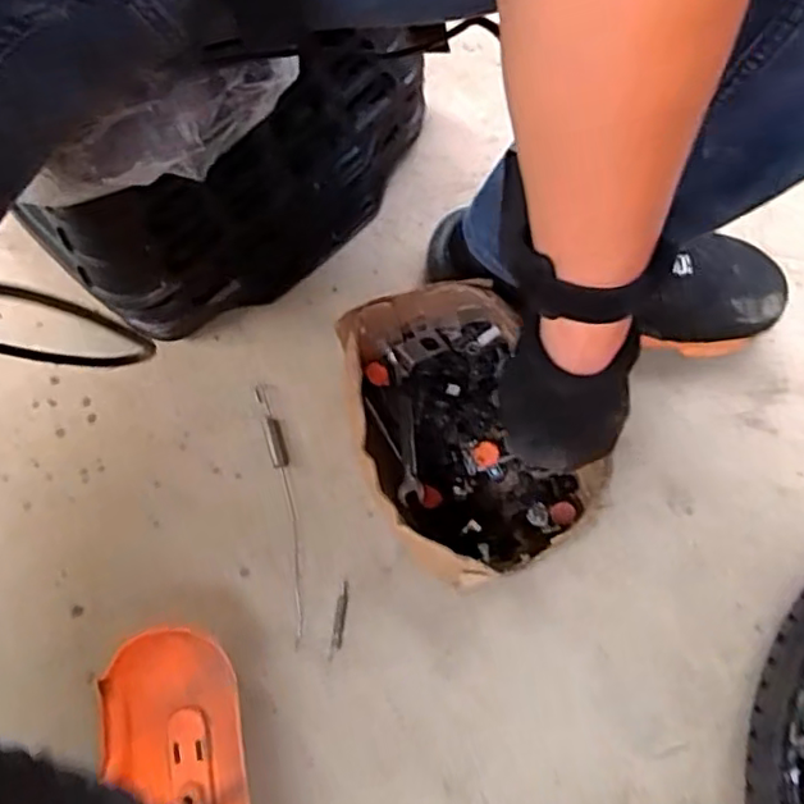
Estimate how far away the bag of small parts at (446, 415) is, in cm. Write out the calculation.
Endpoints: (373, 299), (542, 555)
True span: about 22.7 cm
Span in the image = sqrt((542 - 373)^2 + (555 - 299)^2) = 307 px
Focal length: about 720 px
Depth = focal length * true span / span in the image = 720 * 22.7 / 307 = 53.2 cm
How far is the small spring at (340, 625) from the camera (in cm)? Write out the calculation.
Endpoints: (344, 580), (331, 658)
True span: about 6.1 cm
Span in the image = sqrt((344 - 331)^2 + (658 - 580)^2) = 79 px
Depth = focal length * true span / span in the image = 720 * 6.1 / 79 = 55.6 cm
